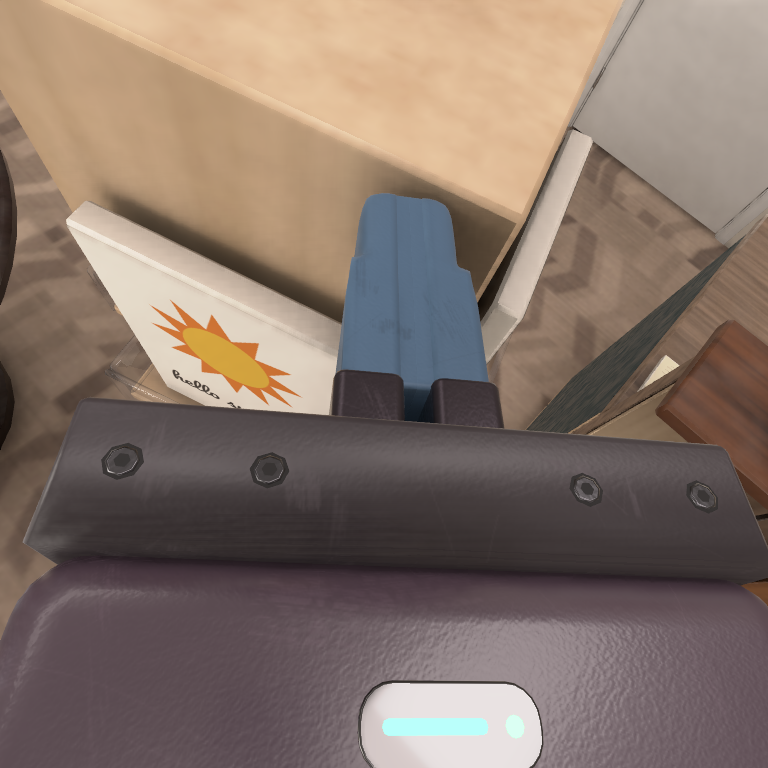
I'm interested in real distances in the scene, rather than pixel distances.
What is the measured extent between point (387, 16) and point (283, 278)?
8.1 cm

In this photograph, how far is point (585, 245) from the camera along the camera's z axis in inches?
82.70

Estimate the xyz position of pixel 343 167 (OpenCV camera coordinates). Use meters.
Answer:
(-0.010, -0.052, 0.118)

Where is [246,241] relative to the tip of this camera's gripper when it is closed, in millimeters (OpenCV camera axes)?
(-48, -14, 35)

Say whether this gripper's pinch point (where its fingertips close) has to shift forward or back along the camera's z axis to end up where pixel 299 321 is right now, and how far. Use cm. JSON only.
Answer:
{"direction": "forward", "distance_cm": 3.4}

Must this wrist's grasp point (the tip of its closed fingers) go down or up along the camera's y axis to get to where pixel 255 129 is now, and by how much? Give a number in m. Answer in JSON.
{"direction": "up", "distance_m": 0.029}

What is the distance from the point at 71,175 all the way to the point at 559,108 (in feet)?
0.53

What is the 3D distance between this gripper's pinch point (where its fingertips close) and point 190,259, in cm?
7.7

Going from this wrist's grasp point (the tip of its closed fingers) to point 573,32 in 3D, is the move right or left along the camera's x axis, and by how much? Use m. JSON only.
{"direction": "right", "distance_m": 0.051}

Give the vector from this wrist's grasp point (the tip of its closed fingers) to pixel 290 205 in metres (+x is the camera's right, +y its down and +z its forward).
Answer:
(-0.029, -0.017, 0.010)

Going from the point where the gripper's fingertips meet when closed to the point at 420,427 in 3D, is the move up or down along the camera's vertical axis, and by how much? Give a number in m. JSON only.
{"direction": "down", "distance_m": 0.038}

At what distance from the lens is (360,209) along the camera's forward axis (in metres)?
0.13

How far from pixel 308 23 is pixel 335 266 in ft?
0.20

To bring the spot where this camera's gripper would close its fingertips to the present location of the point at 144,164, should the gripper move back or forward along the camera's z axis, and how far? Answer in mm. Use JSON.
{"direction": "forward", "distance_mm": 24}

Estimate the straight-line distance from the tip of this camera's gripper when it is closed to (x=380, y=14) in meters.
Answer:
0.07

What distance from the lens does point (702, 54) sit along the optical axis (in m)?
1.87

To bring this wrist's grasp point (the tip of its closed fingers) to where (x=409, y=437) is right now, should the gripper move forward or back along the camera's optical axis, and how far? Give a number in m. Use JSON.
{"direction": "back", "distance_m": 0.058}

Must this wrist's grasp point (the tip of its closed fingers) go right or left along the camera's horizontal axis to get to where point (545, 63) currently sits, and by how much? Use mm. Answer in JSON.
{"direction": "right", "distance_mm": 40}

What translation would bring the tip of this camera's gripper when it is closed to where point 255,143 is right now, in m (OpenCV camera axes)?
(-0.035, -0.028, -0.003)

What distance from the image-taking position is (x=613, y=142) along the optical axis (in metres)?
2.30
